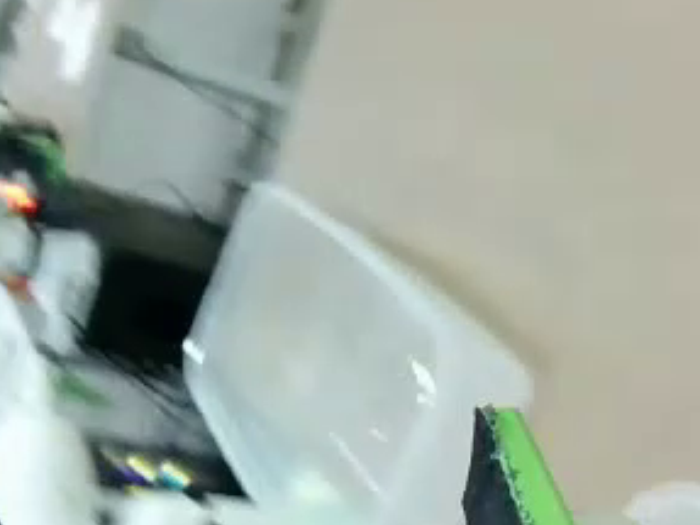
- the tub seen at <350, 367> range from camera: 787 millimeters
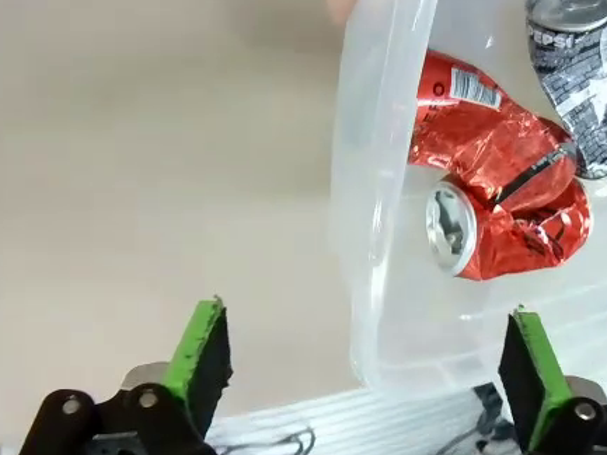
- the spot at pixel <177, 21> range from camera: 303 millimeters
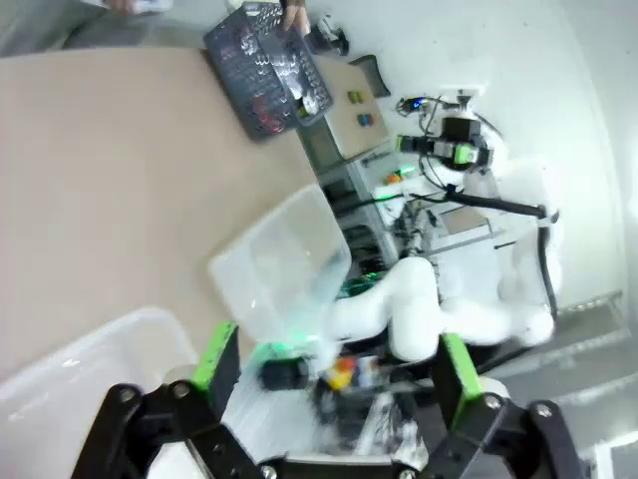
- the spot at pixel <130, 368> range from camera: 436 millimeters
